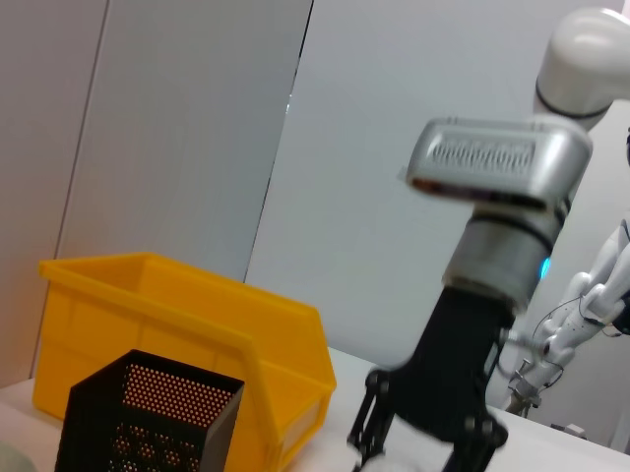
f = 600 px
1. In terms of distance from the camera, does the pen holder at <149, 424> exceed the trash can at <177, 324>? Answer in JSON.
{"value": false}
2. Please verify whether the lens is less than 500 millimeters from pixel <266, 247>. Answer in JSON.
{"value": false}
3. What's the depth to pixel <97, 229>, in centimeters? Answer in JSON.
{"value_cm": 56.0}
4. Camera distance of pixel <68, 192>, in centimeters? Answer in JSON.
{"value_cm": 51.2}
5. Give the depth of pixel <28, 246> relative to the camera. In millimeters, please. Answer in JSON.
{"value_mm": 488}
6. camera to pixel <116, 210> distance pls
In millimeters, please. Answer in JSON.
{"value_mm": 578}
